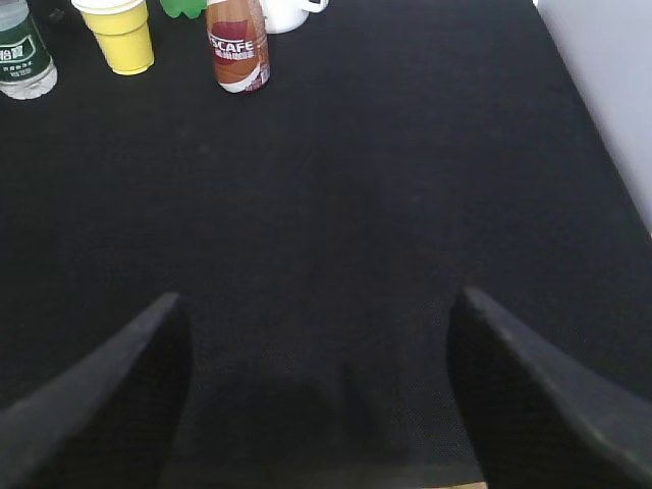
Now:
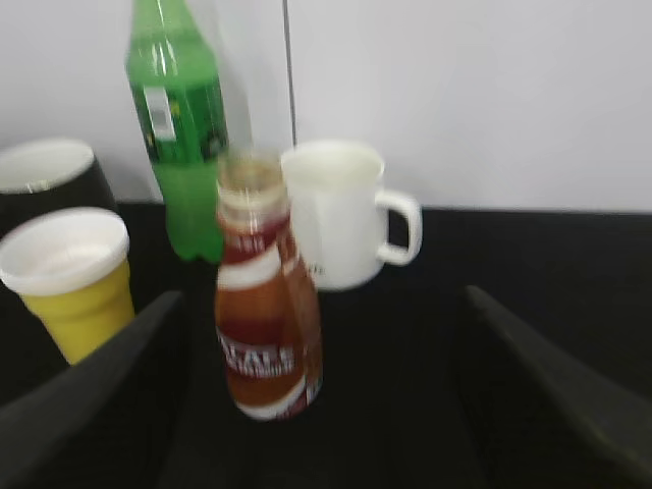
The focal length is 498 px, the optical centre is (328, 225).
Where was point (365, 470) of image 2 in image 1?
[290, 115]
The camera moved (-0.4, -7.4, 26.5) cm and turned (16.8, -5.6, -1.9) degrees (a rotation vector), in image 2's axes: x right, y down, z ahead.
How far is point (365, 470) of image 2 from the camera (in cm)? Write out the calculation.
In image 1: (290, 115)
Lens distortion: small
Corrected for the turn = (290, 115) rotated by (-16.8, 5.6, 1.9) degrees = (341, 263)
Shift in y = 263 − 470 = -207 px
Pixels from centre = 263 − 225 = 38 px
Depth = (focal length × move down − pixels from centre × move ahead) / shift = (498 × (-7.4) − 38 × 26.5) / (-207) = (-3685.2 − 1007) / (-207) = -4692.2 / (-207) = 22.7 cm
